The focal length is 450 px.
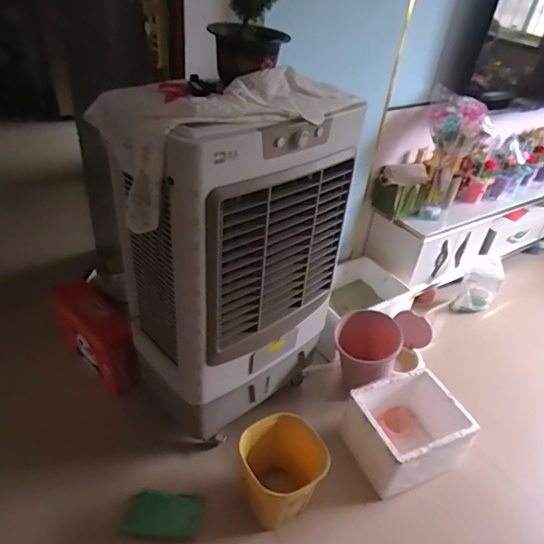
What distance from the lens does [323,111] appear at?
1.074 meters

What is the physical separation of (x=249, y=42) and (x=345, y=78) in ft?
2.105

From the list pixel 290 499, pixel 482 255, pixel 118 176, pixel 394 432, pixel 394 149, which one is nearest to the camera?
pixel 118 176

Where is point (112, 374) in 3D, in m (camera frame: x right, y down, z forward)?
(-0.558, 0.359, 1.589)

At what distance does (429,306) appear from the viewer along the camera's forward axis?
2378 millimetres

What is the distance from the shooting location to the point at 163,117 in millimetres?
856

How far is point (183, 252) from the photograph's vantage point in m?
1.036

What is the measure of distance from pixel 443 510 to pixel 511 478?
30.5 cm

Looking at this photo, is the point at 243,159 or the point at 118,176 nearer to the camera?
the point at 243,159

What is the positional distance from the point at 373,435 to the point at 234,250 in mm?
775

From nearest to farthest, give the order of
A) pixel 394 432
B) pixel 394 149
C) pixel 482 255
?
pixel 394 432 < pixel 394 149 < pixel 482 255

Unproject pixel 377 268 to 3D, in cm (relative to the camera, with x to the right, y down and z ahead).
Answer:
(49.1, -1.7, 210.8)

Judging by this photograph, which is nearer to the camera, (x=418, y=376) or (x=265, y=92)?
(x=265, y=92)

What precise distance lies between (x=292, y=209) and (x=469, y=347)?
157.8 cm

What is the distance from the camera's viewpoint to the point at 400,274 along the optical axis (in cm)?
221.3

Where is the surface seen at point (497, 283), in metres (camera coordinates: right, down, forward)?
(1.093, 0.058, 2.207)

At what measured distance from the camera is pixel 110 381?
5.221 feet

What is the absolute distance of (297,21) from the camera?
4.575ft

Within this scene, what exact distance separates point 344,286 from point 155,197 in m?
1.287

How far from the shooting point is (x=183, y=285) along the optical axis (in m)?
1.099

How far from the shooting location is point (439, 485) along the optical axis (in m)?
1.510

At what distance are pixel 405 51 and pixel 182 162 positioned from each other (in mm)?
1280

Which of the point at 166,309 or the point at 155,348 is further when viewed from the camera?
the point at 155,348
